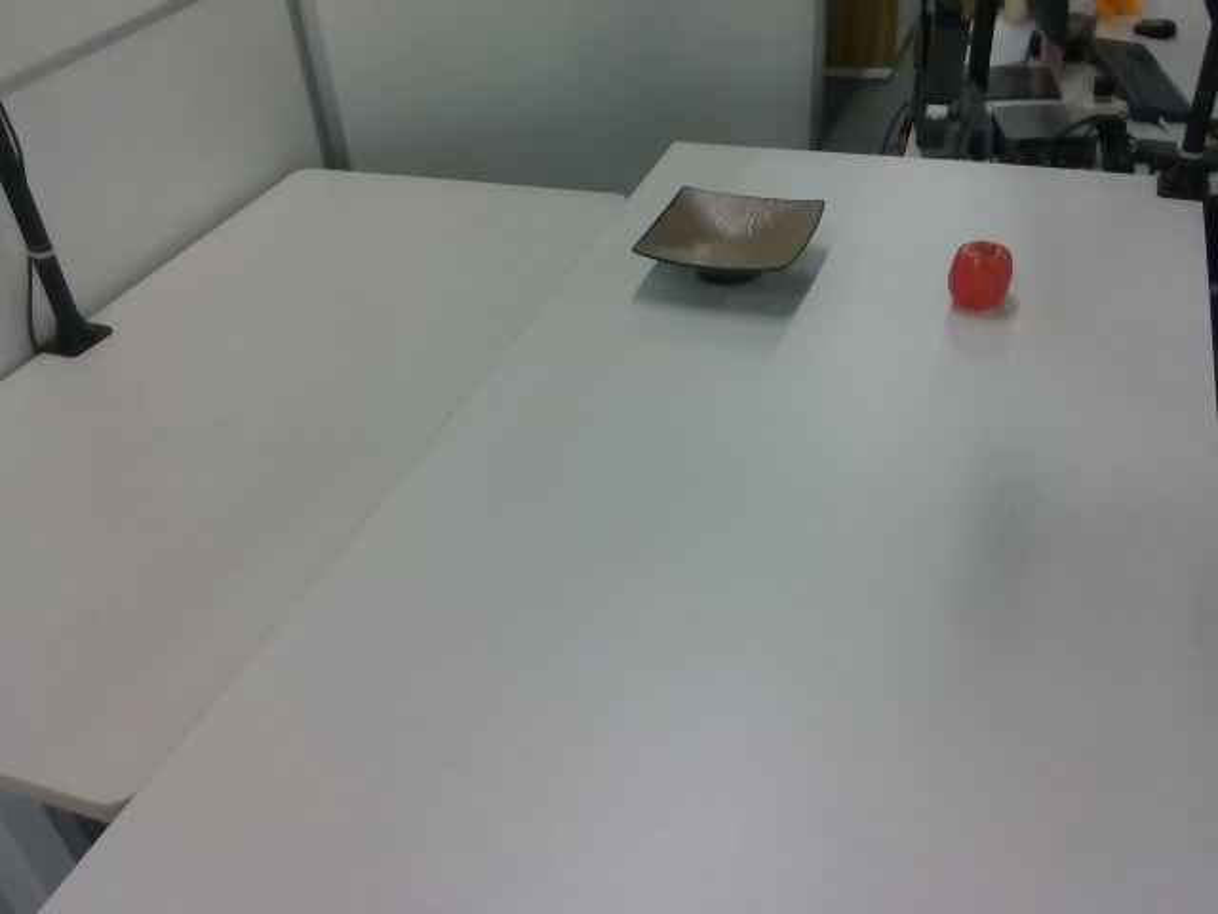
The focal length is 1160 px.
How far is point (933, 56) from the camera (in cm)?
91.1
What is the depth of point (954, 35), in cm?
90.2
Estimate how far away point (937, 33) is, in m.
0.90
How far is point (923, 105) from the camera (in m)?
0.95
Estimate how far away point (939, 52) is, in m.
0.91
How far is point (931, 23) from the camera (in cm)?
94.5
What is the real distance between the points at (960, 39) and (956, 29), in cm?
0.8
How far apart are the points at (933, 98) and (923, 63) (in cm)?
3.9
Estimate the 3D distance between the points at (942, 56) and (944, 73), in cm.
3.7
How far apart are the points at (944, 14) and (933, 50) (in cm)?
3.9
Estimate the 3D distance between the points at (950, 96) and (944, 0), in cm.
7.5
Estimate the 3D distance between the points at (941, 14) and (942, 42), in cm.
3.2
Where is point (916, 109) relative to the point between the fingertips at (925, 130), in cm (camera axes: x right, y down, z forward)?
0.1, -2.9, 3.4
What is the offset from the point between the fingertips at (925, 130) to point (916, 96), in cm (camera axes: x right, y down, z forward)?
-0.1, -3.9, 2.8
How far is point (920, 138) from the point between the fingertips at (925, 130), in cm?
5.0
